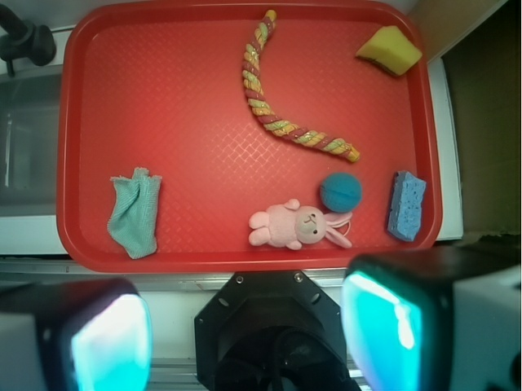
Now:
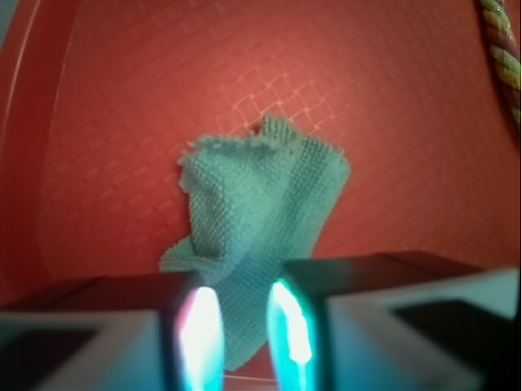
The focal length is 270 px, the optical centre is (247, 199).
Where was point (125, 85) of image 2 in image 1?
[99, 177]
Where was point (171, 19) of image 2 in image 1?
[109, 150]
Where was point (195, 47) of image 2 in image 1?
[119, 157]
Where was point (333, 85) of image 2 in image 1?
[172, 153]
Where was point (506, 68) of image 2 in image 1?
[255, 113]
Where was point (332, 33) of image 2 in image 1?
[167, 134]
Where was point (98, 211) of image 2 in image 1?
[99, 223]
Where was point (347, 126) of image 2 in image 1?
[182, 167]
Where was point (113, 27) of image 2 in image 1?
[91, 158]
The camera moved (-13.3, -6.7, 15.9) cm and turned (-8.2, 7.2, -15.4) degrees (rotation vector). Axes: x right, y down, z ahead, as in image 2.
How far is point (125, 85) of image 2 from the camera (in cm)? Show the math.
Same point in image 1: (99, 177)
Lens distortion: small
With the camera's turn undone = (99, 177) rotated by (8.2, -7.2, 15.4) degrees = (64, 86)
Shift in x = 64 − 125 = -61 px
Pixels from centre = 64 − 247 = -183 px
Depth = (focal length × move right − pixels from centre × move ahead) / shift = (270 × (-13.3) − (-183) × 15.9) / (-61) = (-3591 − (-2909.7)) / (-61) = -681.3 / (-61) = 11.2 cm
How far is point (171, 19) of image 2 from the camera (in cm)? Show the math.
Same point in image 1: (109, 150)
Lens distortion: too large to triangulate
Estimated depth ≈ 10.2 cm
